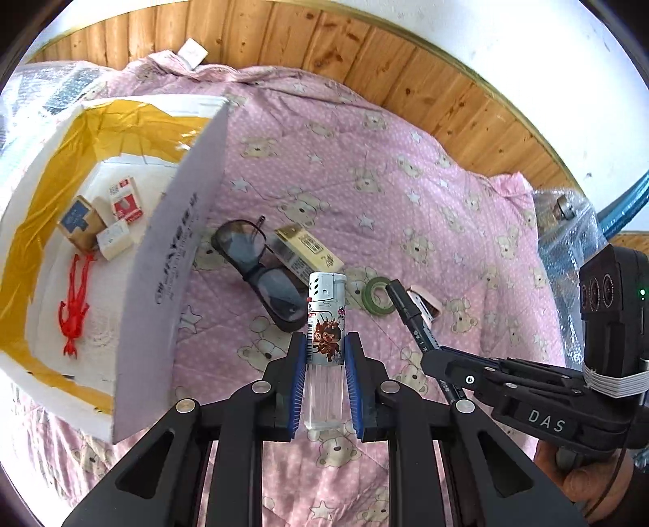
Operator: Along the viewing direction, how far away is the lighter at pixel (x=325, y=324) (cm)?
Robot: 12.0
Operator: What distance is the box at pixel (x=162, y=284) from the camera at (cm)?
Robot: 16.2
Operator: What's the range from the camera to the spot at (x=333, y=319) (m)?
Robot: 0.121
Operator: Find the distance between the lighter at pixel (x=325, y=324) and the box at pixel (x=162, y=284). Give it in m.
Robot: 0.133
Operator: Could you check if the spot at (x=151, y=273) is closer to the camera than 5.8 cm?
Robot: no
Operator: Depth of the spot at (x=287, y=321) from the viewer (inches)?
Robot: 9.6
